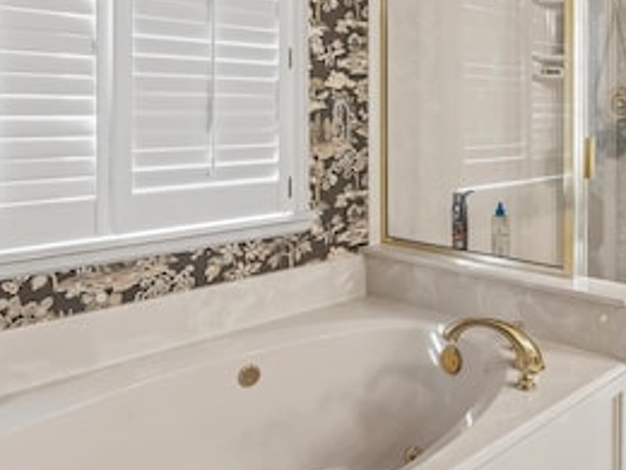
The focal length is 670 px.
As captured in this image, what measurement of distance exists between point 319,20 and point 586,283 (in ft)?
3.97

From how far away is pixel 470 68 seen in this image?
8.00 ft

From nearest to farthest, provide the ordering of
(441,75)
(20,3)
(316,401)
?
(20,3) < (316,401) < (441,75)

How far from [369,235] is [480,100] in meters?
0.65

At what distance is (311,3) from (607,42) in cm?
101

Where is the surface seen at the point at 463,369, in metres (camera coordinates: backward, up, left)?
(-1.90, -0.37, -0.43)

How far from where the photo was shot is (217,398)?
1.98m

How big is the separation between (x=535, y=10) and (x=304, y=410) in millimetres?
1488

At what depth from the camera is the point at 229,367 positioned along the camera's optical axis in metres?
1.99

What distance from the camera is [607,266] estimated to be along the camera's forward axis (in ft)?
7.21

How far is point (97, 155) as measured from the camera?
1.89 m

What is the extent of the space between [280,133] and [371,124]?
0.40m

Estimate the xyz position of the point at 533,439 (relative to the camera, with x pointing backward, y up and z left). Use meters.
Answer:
(-1.47, -0.44, -0.49)

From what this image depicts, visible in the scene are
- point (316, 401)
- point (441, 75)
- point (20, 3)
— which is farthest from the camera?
point (441, 75)

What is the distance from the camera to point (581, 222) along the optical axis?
1945mm

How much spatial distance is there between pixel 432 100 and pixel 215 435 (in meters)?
1.33

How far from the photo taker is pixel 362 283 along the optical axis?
8.14 ft

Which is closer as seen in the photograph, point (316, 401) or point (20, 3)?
point (20, 3)

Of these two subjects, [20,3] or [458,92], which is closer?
[20,3]

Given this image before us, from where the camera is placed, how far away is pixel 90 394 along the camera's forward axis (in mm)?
1812

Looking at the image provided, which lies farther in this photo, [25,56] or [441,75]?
[441,75]

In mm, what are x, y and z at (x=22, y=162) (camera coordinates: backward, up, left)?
(-1794, 191, 675)

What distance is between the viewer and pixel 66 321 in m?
1.92
